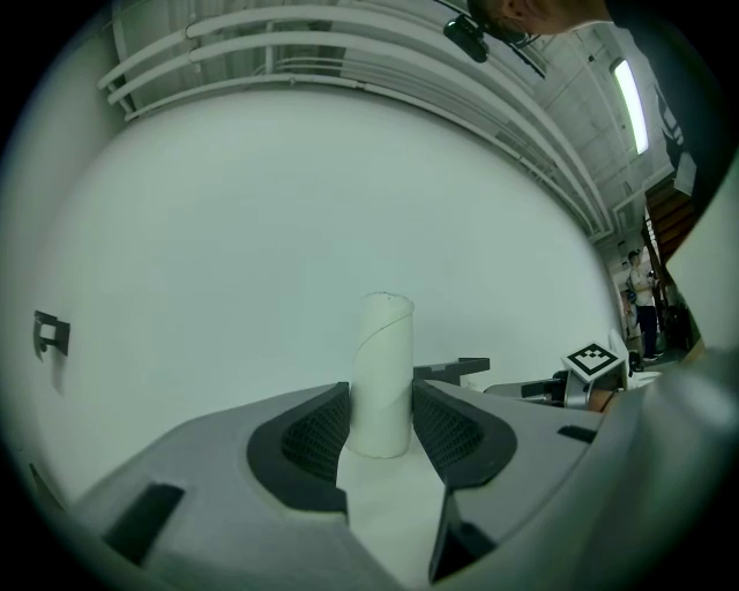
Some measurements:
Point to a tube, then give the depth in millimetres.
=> x=381, y=373, 108mm
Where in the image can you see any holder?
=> x=456, y=371
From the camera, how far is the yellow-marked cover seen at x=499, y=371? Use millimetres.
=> I can't see the yellow-marked cover here.
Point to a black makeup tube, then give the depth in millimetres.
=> I don't see the black makeup tube anywhere in the frame.
